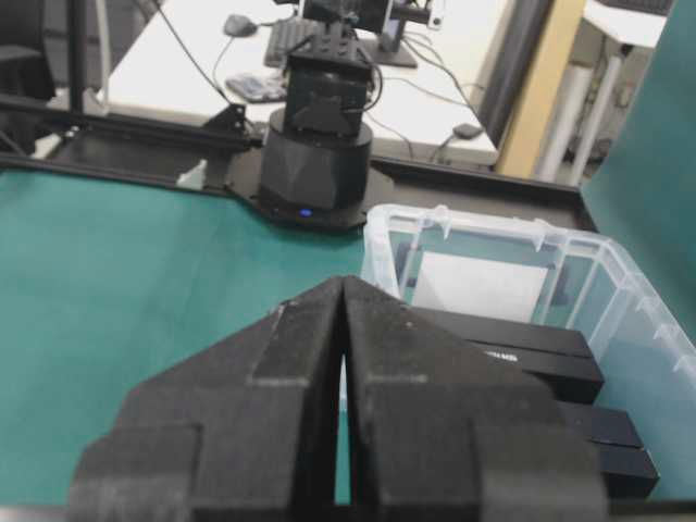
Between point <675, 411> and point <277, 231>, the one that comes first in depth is point <675, 411>.
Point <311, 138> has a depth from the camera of 74.5 centimeters.
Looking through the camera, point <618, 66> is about 224.6 centimeters away.
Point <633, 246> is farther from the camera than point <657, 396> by 33.0 centimeters.
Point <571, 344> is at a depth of 49.4 centimeters.
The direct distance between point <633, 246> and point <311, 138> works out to 36.1 centimeters.
